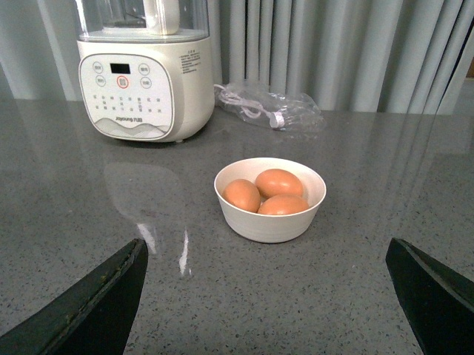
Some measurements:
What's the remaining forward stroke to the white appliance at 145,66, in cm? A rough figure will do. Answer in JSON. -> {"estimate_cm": 37}
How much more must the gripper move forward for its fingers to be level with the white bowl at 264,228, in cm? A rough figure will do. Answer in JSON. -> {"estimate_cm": 15}
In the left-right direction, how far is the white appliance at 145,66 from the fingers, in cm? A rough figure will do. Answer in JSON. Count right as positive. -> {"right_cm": -14}
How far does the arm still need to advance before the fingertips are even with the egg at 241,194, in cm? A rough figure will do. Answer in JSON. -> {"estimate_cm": 19}
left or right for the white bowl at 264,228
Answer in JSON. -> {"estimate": "right"}
